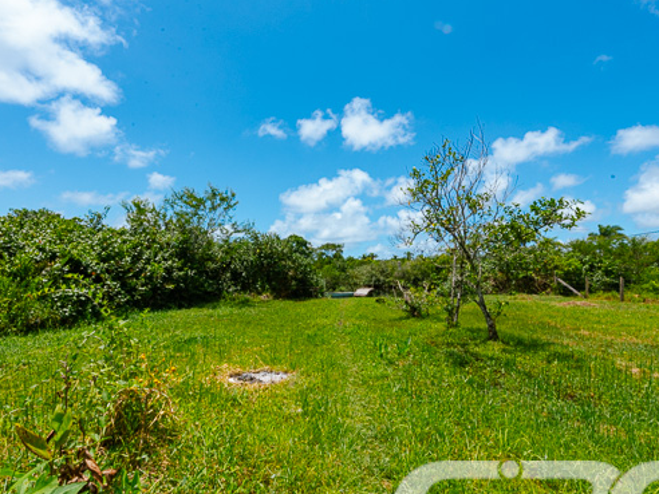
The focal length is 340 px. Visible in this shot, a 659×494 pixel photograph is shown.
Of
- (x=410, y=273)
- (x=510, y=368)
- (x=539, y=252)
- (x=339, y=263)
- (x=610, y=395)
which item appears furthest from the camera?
(x=339, y=263)

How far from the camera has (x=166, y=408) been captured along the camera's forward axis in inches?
122

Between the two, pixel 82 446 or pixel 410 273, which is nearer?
pixel 82 446

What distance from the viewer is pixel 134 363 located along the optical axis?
3115 millimetres

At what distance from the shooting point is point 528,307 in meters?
18.0

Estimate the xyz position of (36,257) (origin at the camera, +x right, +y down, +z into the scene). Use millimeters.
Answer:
(-9525, 416, 11264)

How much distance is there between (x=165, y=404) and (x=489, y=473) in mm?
2908

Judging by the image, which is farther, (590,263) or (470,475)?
(590,263)

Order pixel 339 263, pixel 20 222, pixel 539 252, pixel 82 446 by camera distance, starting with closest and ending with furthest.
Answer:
pixel 82 446, pixel 539 252, pixel 20 222, pixel 339 263

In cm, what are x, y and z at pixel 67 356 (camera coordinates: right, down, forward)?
(-218, 93, 284)

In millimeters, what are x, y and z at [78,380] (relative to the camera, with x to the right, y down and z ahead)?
(-2229, 1206, 3014)

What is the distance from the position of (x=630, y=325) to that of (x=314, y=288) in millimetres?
20376

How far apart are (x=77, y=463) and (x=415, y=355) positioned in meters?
5.83

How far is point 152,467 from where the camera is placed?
2610mm

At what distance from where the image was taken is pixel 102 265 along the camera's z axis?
1308 centimetres

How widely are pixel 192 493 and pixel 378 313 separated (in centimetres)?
1299

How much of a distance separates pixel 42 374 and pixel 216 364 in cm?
231

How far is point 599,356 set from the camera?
22.4ft

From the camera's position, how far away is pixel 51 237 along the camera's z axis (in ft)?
40.4

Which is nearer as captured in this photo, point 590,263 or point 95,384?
point 95,384

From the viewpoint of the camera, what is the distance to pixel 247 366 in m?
5.82

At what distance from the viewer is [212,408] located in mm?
3804

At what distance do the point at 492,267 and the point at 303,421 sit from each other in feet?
22.2
